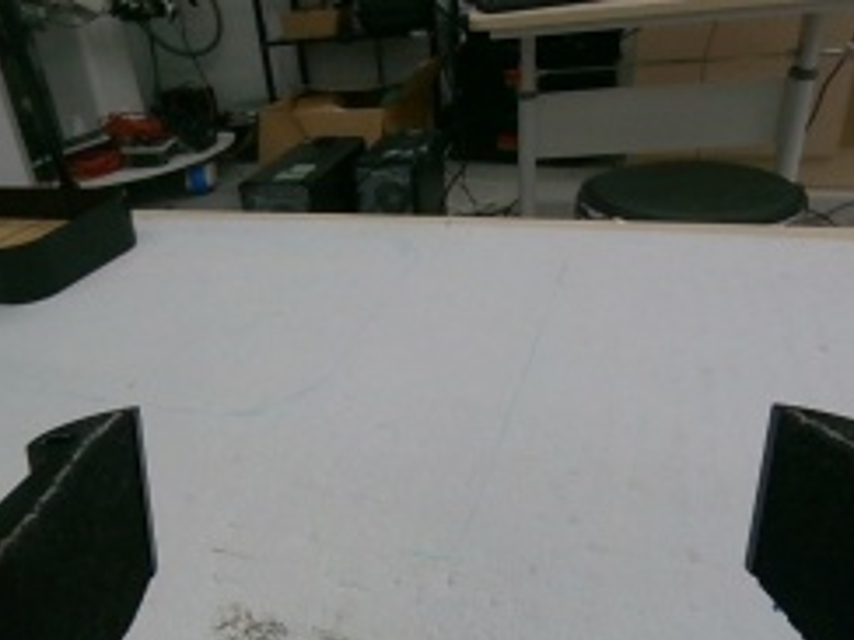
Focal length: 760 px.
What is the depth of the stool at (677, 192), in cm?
100.8
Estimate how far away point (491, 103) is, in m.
2.756
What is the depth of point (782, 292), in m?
0.305
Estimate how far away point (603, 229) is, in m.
0.387
